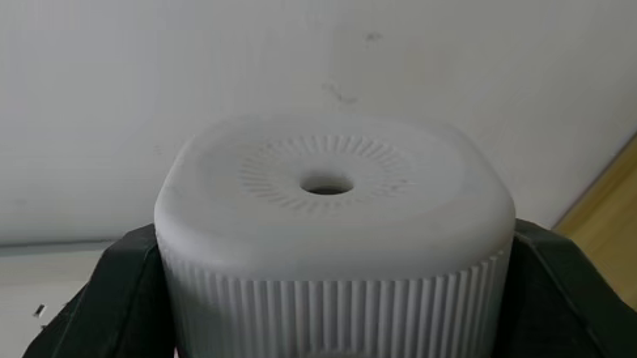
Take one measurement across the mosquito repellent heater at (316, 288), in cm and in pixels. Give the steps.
Physical size ≈ 4.9 cm
Edge pixels: (167, 284), (501, 293)
Apparent size = √((501 − 167)² + (293 − 284)²) = 334 px
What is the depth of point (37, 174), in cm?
22.0
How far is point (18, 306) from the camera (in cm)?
22.7
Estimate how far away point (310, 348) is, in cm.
7.1
